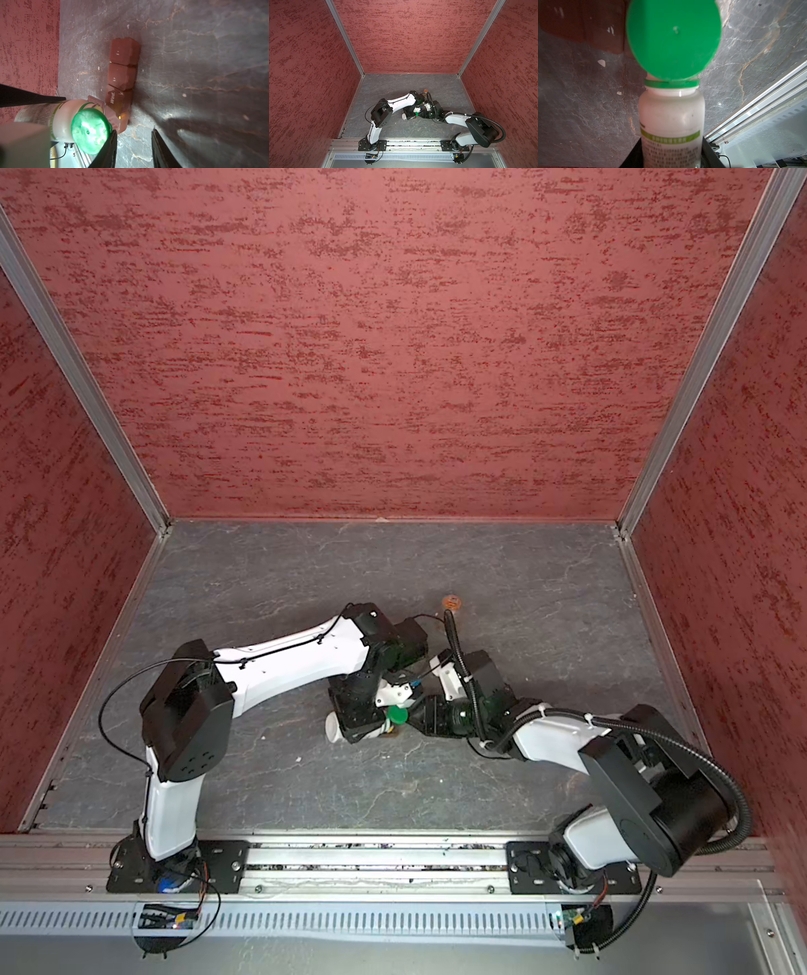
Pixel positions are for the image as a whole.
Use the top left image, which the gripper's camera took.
Operator: How would you describe where the organizer seen at [118, 99] is, relative to the fingers, on all three gripper axes? (Unit: centimetres) Round it. Write numbers in words.
Robot: Left two centimetres / up one centimetre / forward four centimetres
Operator: How would you describe where the bottle seen at [43, 115] is, relative to the fingers, on all three gripper axes? (Unit: centimetres) Round it. Write numbers in words.
Robot: Left ten centimetres / up zero centimetres / forward two centimetres
